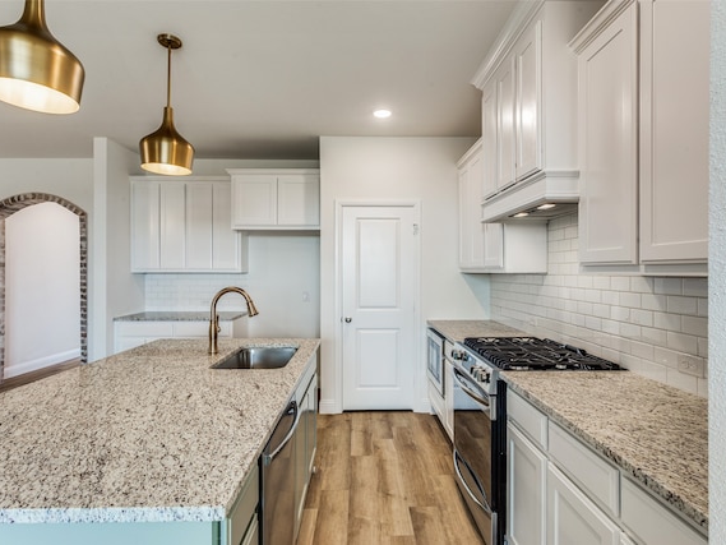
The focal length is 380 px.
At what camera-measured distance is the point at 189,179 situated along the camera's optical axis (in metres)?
4.25

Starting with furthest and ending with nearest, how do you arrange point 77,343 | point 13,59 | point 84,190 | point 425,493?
point 77,343
point 84,190
point 425,493
point 13,59

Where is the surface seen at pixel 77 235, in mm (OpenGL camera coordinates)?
(-4474, 581, -6149)

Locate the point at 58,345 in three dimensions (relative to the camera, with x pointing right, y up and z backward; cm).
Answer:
(-452, -108, -583)

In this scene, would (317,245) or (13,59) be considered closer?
(13,59)

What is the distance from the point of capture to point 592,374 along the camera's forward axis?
1.68 metres

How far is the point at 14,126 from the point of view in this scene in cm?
360

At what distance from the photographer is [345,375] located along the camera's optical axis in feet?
12.1

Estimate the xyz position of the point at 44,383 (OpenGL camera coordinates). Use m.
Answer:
(-1.32, -0.46, -1.63)

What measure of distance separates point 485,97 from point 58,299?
6465 millimetres

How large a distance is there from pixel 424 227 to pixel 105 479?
3.19 m

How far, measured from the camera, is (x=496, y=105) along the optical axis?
2285 mm

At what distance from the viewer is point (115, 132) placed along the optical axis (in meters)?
3.72

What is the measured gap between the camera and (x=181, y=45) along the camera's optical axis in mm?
2272

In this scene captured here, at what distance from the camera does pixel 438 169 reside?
3.73 metres

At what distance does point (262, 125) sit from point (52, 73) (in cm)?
245

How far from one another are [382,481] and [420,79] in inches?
107

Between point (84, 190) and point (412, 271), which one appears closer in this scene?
point (412, 271)

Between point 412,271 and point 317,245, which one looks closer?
point 412,271

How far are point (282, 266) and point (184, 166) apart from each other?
8.33 feet

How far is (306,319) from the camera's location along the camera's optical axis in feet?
15.1

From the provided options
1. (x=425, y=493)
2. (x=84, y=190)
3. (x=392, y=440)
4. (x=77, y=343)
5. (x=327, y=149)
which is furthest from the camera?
(x=77, y=343)

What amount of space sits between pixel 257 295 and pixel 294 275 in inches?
19.5
